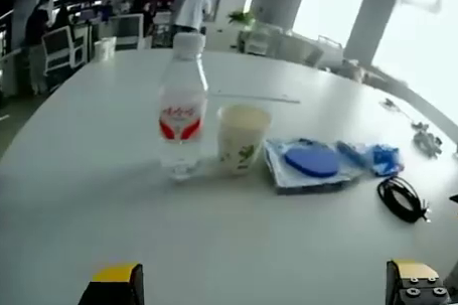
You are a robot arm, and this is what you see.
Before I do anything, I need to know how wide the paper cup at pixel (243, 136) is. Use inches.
2.2

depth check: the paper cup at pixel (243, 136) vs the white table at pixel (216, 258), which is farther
paper cup

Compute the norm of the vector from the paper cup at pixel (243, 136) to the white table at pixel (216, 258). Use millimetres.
140

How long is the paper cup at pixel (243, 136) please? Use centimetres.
9.8

